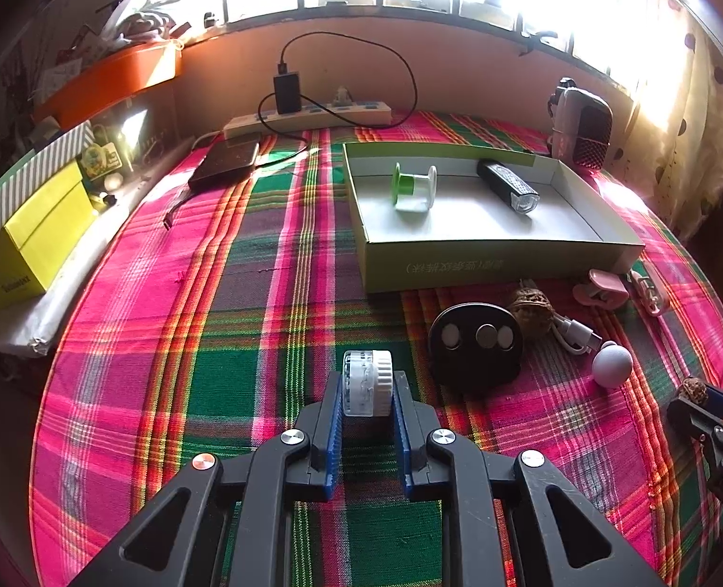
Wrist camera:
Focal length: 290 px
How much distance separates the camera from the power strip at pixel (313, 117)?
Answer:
Somewhere near 37.1 cm.
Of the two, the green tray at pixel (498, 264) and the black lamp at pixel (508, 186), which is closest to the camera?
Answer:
Looks like the green tray.
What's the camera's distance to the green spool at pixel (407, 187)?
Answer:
Depth: 21.0 cm.
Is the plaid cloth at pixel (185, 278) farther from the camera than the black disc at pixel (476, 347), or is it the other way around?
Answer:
The plaid cloth is farther.
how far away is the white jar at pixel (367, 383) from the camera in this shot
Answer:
I'd say 10.3 cm.
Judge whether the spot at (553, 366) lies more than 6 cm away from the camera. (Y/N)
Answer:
Y
